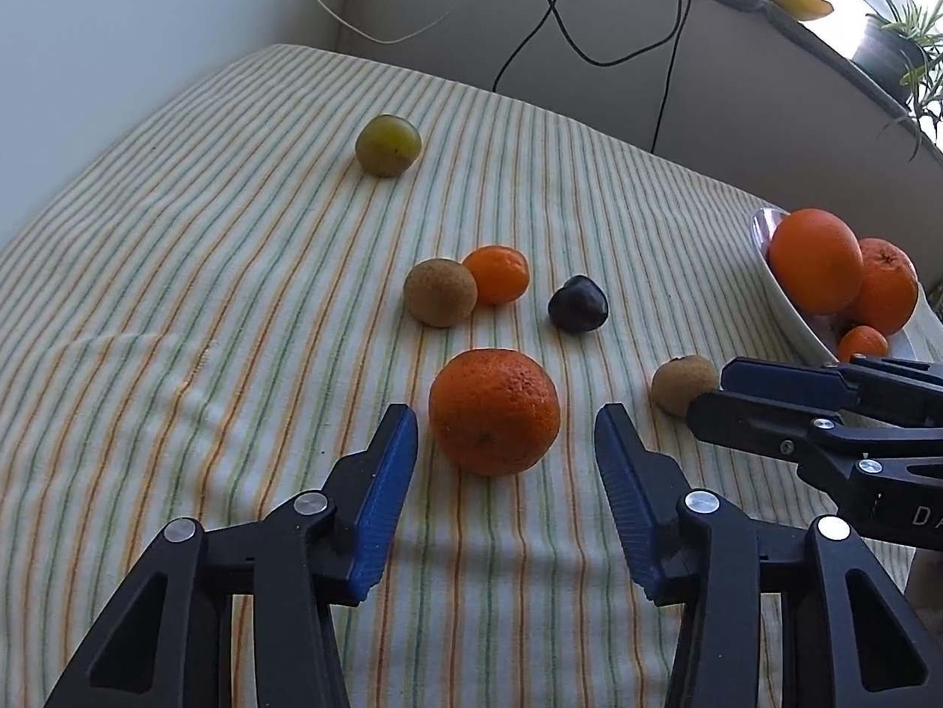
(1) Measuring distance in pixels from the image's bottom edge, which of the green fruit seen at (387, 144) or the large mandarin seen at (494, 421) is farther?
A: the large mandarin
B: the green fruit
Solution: B
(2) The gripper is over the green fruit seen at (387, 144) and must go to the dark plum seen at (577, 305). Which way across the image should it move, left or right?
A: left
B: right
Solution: B
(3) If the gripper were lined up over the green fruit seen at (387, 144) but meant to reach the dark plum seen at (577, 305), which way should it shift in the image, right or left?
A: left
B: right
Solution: B
